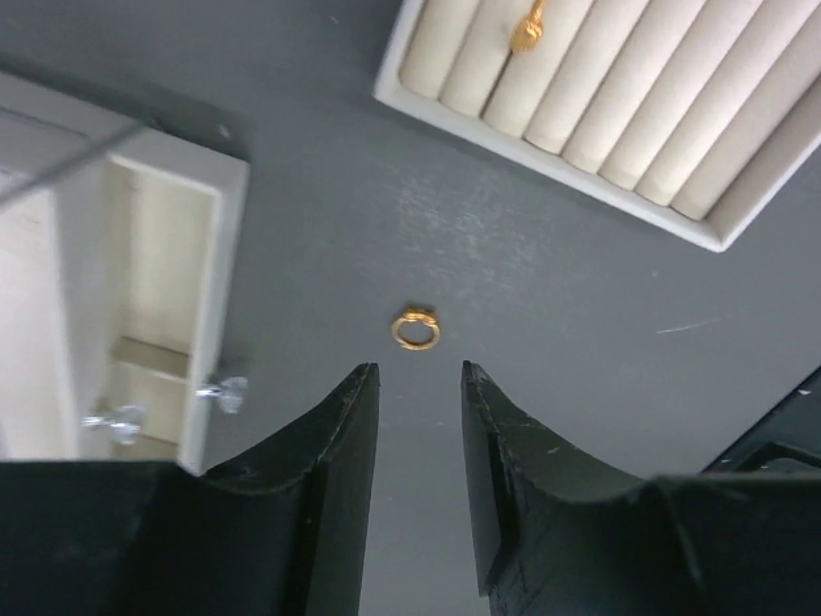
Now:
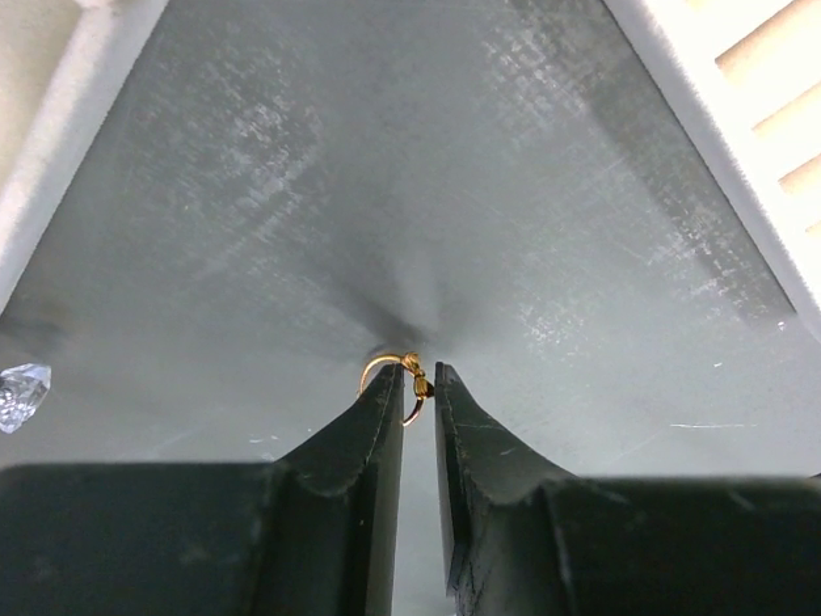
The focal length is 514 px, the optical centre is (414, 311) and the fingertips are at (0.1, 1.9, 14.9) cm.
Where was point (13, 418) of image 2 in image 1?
[231, 405]
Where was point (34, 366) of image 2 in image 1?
[237, 378]
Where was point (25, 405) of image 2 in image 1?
[235, 397]
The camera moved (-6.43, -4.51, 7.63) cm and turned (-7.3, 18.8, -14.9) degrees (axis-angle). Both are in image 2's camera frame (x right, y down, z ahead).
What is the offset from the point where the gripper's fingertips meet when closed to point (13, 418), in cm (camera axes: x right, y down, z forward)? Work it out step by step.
In image 1: (231, 405)
Lens distortion: small
With the camera's turn undone = (231, 405) rotated by (7.3, -18.8, 14.9) degrees = (-2, 266)
Shift in y = 266 − 418 = -152 px
Pixels from centre = 266 − 311 = -45 px
Depth = (focal length × move down − pixels from centre × move ahead) ÷ shift = (514 × (-4.51) − (-45) × 7.63) ÷ (-152) = (-2318.14 − (-343.35)) ÷ (-152) = -1974.79 ÷ (-152) = 13.0 cm
Right of the camera ≈ -10.3 cm
Down from the camera ≈ 2.8 cm
From the fingertips = (right, down, depth) − fingertips = (-10.3, 2.8, 13.0) − (0.1, 1.9, 14.9) = (-10.4, 0.9, -1.9) cm
Would the fingertips close on that exact spot? no
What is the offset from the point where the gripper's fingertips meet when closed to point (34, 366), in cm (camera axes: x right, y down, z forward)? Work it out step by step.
In image 1: (237, 378)
Lens distortion: small
With the camera's turn undone = (237, 378) rotated by (7.3, -18.8, 14.9) degrees = (13, 237)
Shift in y = 237 − 366 = -129 px
Pixels from centre = 237 − 311 = -74 px
Depth = (focal length × move down − pixels from centre × move ahead) ÷ shift = (514 × (-4.51) − (-74) × 7.63) ÷ (-129) = (-2318.14 − (-564.62)) ÷ (-129) = -1753.52 ÷ (-129) = 13.6 cm
Right of the camera ≈ -10.2 cm
Down from the camera ≈ 1.5 cm
From the fingertips = (right, down, depth) − fingertips = (-10.2, 1.5, 13.6) − (0.1, 1.9, 14.9) = (-10.3, -0.4, -1.3) cm
Would the fingertips close on that exact spot? no
